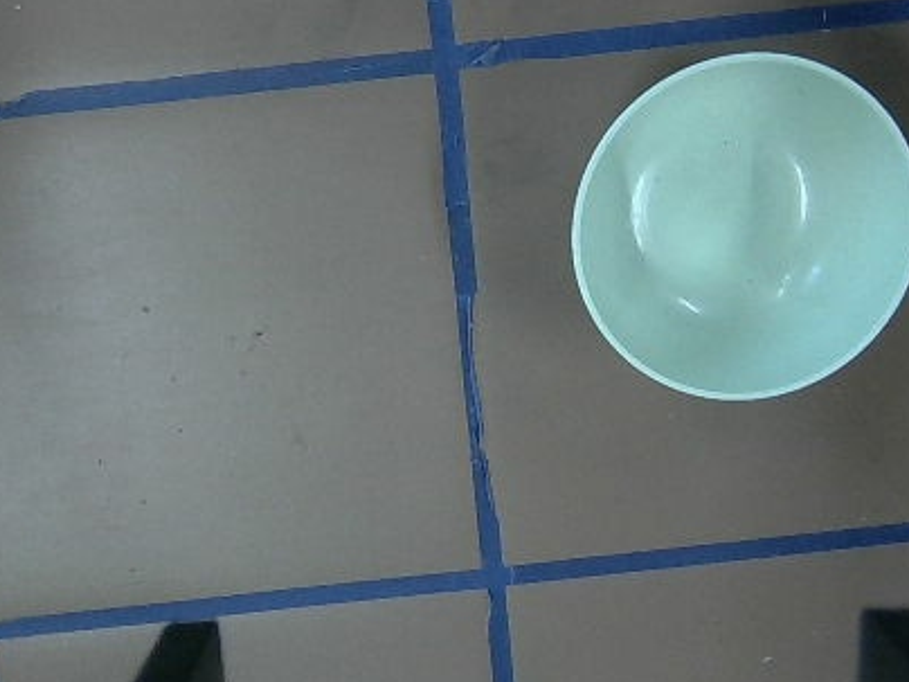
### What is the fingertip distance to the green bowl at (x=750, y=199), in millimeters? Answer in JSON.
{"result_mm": 321}

